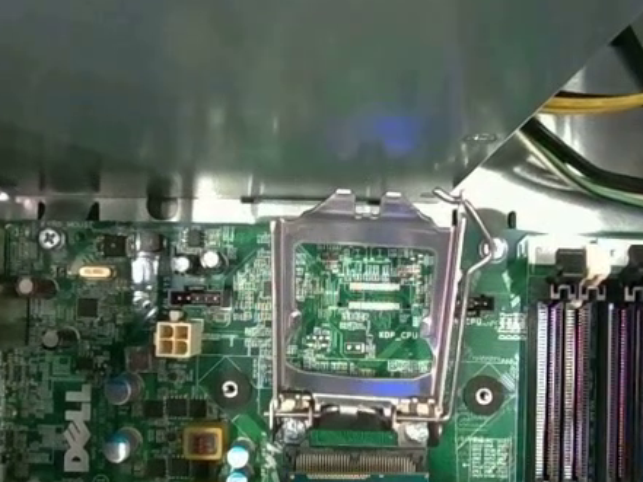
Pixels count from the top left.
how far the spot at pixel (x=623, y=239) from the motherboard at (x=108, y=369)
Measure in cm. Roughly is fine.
Approximately 16 centimeters

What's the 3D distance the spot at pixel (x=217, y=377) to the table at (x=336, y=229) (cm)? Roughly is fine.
Not found

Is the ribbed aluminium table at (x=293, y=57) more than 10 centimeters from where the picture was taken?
Ribbed aluminium table not visible

